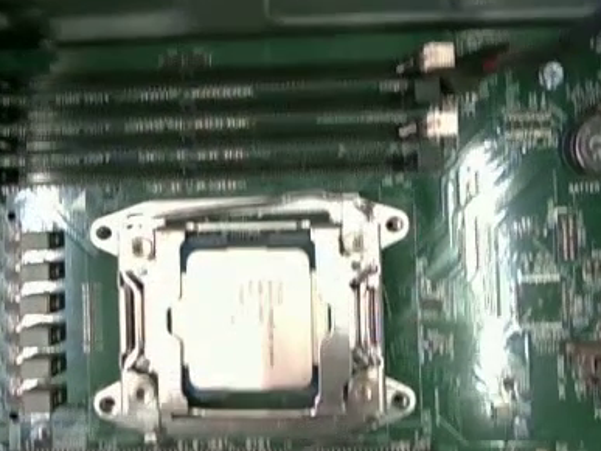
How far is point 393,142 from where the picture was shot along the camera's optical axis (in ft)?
0.661

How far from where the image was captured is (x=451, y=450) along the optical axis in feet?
0.671

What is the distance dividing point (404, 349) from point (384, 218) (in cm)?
4.2

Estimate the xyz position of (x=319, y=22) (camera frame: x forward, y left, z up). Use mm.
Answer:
(197, -6, 65)

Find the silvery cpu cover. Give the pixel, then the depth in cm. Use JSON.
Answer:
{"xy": [126, 311], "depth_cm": 19.5}

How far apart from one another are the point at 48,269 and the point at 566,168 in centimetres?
17.0

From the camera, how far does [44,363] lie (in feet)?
0.633

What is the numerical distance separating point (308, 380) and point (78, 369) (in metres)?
0.075

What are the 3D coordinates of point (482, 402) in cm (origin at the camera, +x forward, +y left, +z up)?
(20.5, -5.7, -5.6)

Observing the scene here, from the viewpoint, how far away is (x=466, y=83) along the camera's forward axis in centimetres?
18.4

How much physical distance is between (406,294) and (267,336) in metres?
0.047

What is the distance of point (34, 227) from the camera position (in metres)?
0.199

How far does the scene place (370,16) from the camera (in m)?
0.195

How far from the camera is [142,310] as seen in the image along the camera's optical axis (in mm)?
195

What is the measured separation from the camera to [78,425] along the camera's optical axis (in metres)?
0.198
